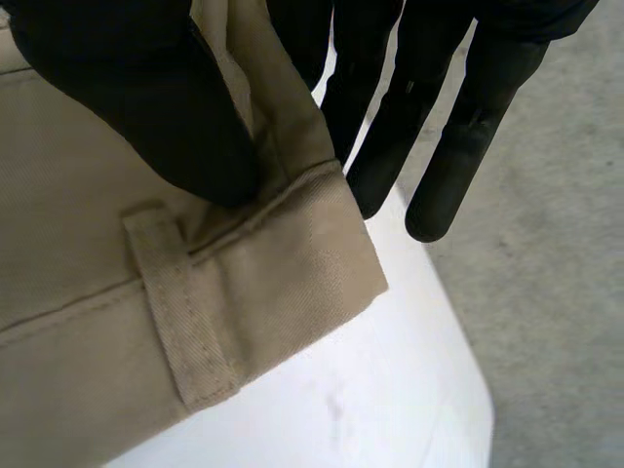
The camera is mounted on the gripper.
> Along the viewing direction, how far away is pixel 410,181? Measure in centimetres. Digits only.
61.0
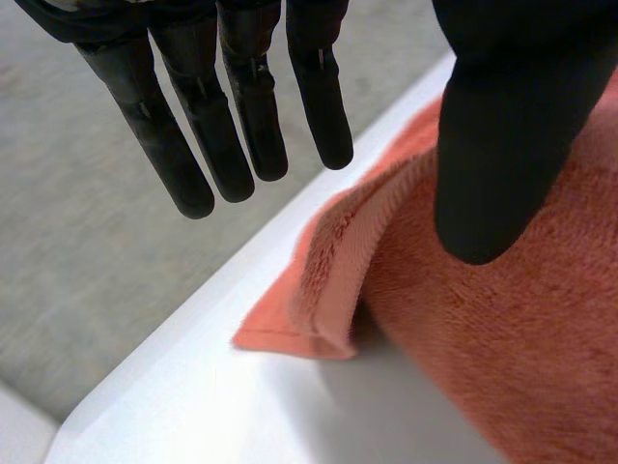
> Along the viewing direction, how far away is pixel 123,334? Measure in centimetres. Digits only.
61.2
